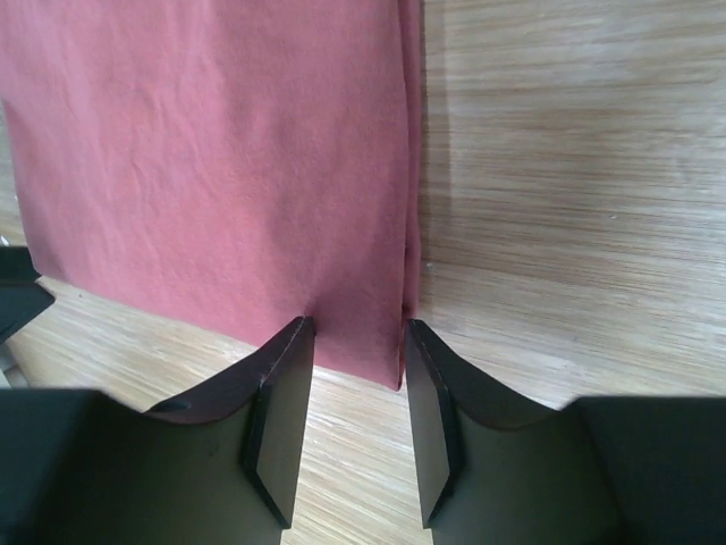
**Question:** Is it more than 200 millimeters from the camera to the spot at pixel <413, 240>? Yes or no?
**Answer:** No

**Question:** Report the point-to-point distance between the spot at pixel <213, 253> and the spot at pixel <678, 380>.
**Answer:** The distance is about 161 millimeters.

**Question:** In the actual world, the spot at pixel <123, 338> is how far from the spot at pixel <413, 240>?
**Answer:** It comes to 263 millimeters.

**Question:** Depth of the spot at pixel <356, 366> from the viewer?
**Answer:** I'd estimate 156 millimeters.

